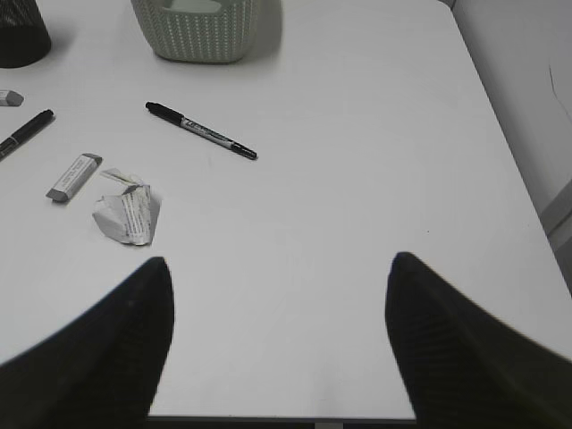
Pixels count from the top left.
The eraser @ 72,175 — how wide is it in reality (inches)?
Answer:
0.8 in
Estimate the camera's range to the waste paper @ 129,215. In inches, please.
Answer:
14.9 in
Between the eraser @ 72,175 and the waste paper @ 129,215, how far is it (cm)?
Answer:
7.8 cm
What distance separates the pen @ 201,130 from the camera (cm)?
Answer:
46.0 cm
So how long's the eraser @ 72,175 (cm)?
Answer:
5.7 cm
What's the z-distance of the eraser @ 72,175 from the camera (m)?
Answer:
0.409 m
